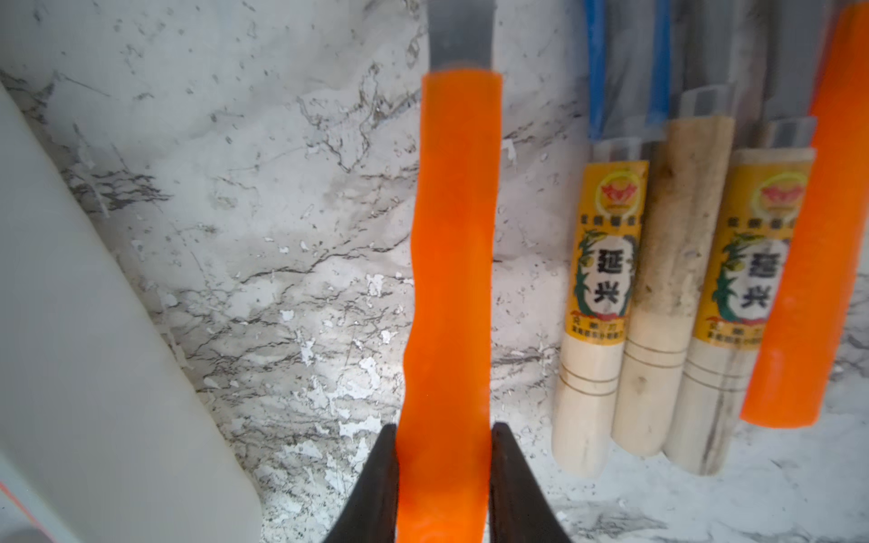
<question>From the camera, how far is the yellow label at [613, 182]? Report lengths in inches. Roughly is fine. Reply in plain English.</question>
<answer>The estimated depth of the yellow label at [613, 182] from the camera is 4 inches.</answer>
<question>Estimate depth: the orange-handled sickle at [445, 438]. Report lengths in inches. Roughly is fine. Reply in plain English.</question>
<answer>Along the camera's viewing axis, the orange-handled sickle at [445, 438] is 3 inches out.</answer>
